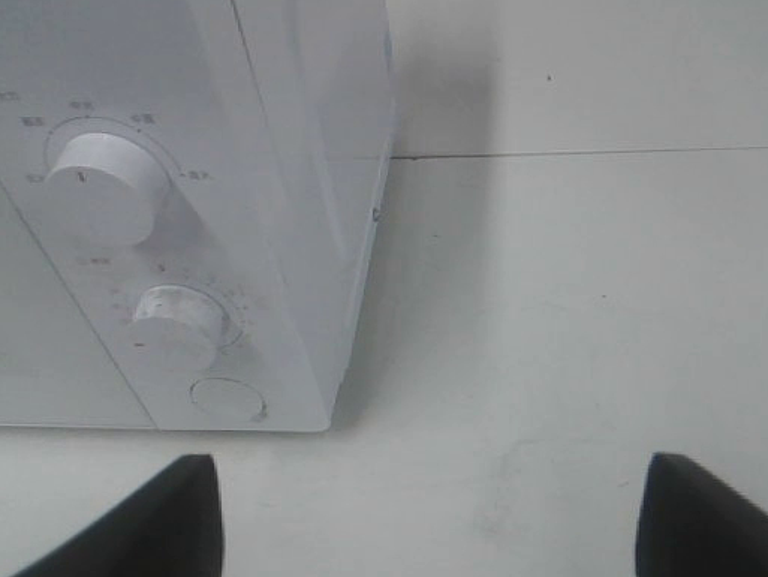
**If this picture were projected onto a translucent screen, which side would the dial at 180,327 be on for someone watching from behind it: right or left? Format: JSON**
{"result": "right"}

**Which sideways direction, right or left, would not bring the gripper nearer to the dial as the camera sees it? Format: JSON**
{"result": "right"}

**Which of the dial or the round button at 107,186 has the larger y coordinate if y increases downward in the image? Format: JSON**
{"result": "the dial"}

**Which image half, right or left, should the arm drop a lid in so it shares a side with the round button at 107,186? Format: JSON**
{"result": "left"}

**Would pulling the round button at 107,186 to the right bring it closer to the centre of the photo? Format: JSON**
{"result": "yes"}

